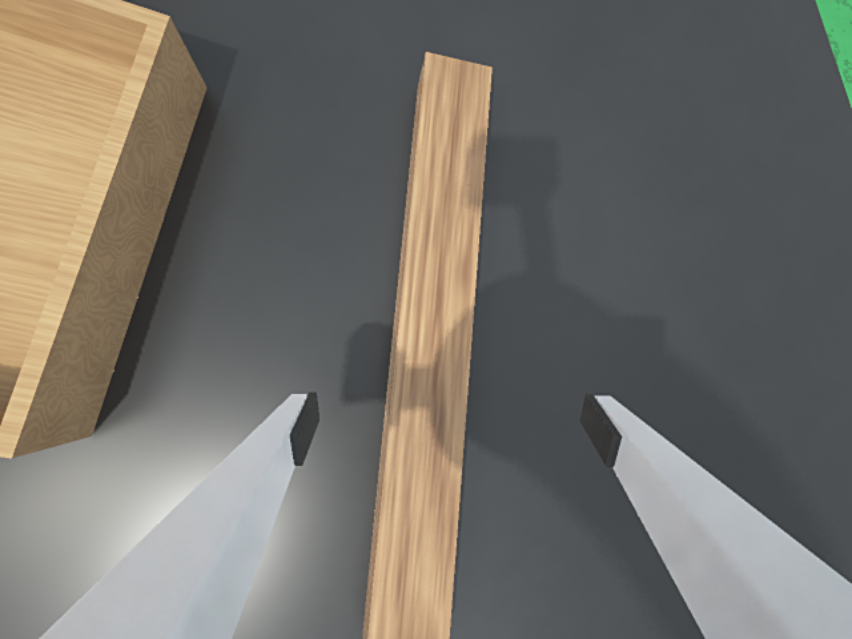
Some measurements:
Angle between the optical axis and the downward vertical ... 12 degrees
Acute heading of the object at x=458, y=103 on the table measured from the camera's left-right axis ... 85 degrees
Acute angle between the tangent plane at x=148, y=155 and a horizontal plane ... 90 degrees
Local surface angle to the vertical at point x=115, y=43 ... 0 degrees
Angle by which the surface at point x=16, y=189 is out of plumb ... 90 degrees
